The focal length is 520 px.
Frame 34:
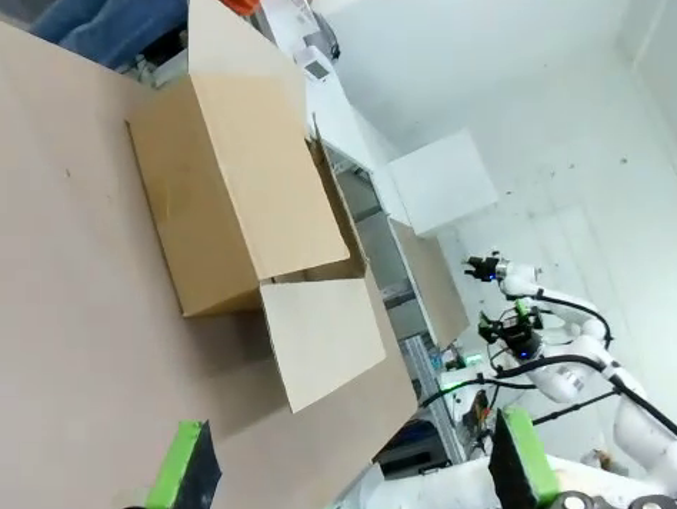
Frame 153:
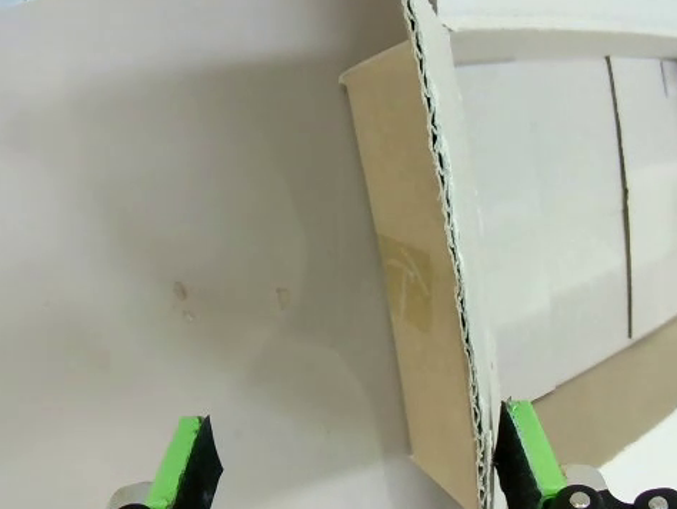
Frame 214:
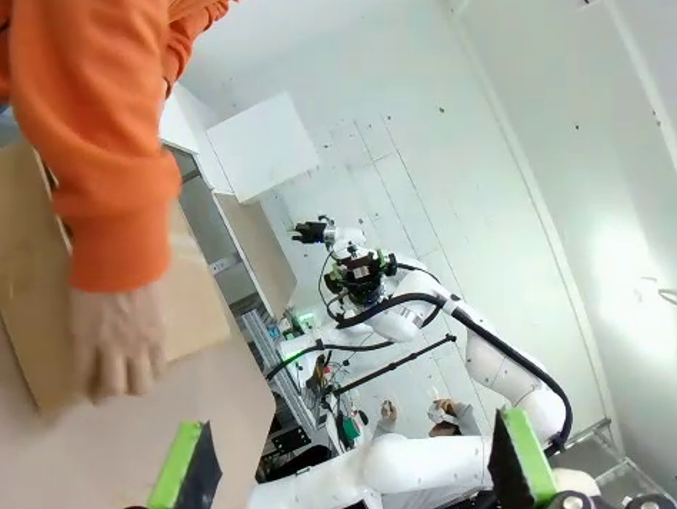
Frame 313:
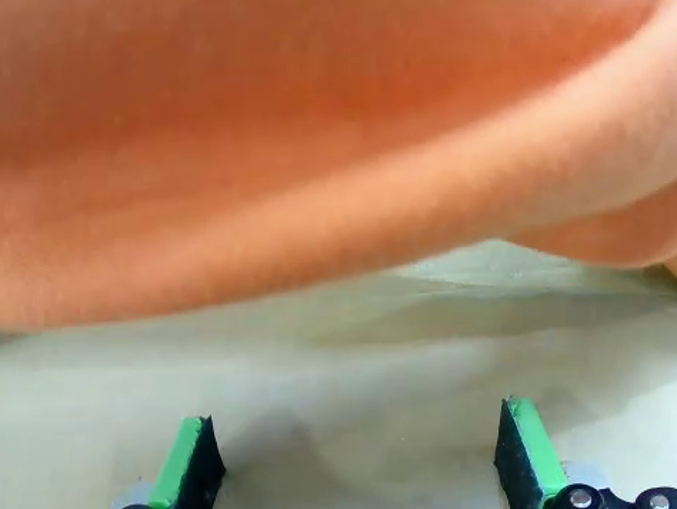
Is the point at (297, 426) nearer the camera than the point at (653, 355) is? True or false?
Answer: True.
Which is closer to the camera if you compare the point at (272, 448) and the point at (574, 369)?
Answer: The point at (272, 448).
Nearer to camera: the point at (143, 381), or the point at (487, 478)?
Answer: The point at (487, 478).
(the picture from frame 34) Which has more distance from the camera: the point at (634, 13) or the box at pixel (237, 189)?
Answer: The point at (634, 13).
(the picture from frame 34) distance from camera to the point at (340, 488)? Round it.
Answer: 0.68 m.
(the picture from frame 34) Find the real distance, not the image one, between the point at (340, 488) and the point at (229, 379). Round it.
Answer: 0.26 m.
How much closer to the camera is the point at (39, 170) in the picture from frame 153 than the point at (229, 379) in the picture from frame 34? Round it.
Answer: 0.32 m.
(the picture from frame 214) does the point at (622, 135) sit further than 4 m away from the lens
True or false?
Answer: False.
